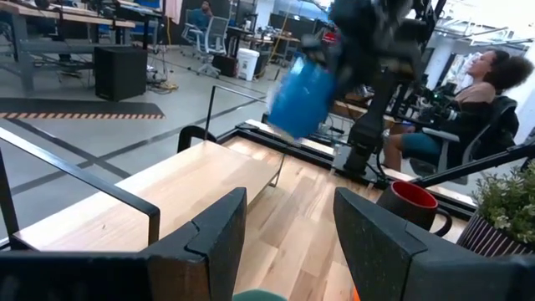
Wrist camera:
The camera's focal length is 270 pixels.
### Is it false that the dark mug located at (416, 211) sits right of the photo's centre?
No

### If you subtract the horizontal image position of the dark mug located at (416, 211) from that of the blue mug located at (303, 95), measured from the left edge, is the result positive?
No

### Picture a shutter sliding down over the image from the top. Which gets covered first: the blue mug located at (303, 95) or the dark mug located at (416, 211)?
The blue mug

